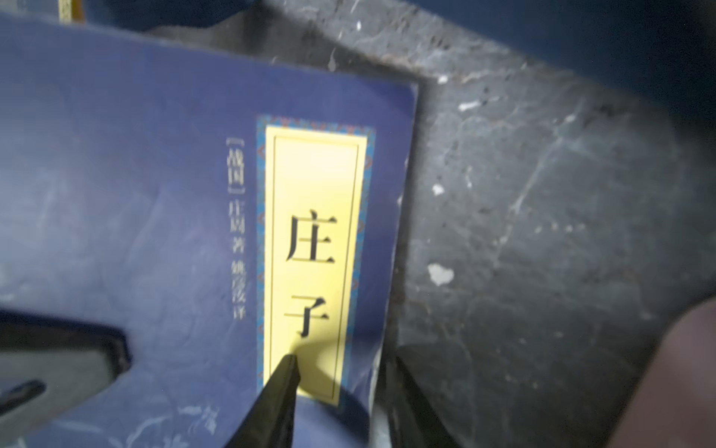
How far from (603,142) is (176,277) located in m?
0.132

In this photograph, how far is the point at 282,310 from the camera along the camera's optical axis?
0.284 ft

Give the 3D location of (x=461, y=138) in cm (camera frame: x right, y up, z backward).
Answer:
(3.8, 2.6, -8.1)

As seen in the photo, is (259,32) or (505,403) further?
(259,32)

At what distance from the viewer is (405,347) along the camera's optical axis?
9.4 cm

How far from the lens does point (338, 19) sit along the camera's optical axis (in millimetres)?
94

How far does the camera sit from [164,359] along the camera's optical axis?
9.1 cm

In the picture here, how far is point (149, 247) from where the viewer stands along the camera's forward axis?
82 millimetres

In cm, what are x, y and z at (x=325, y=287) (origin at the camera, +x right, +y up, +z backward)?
(-0.6, -2.0, -8.4)

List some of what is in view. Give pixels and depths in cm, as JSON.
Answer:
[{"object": "yellow label", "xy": [310, 240], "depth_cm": 8.1}]

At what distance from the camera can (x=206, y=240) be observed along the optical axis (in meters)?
0.082

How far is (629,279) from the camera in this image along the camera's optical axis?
6.7cm

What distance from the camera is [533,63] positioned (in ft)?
0.236

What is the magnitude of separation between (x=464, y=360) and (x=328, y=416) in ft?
0.173

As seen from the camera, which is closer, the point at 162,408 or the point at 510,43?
the point at 510,43

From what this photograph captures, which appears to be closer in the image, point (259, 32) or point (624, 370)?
point (624, 370)

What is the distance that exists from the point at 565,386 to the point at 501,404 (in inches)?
0.75

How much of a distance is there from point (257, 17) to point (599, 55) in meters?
0.121
